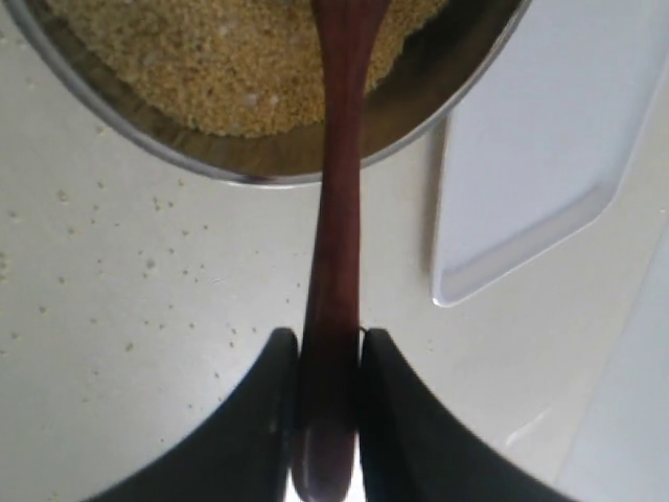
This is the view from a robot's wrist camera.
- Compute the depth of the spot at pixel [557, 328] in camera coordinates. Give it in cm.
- Somewhere near 53.7 centimeters.
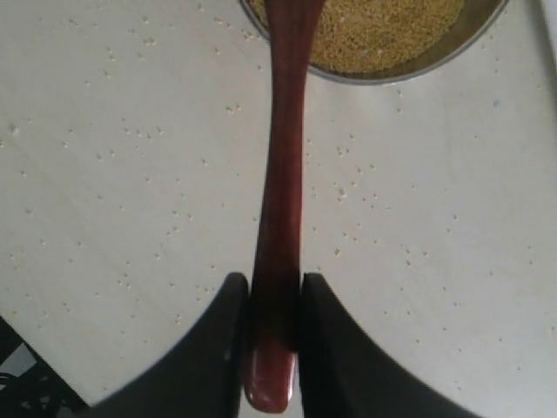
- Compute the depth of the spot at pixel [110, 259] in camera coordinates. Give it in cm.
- Somewhere near 28.4 centimeters.
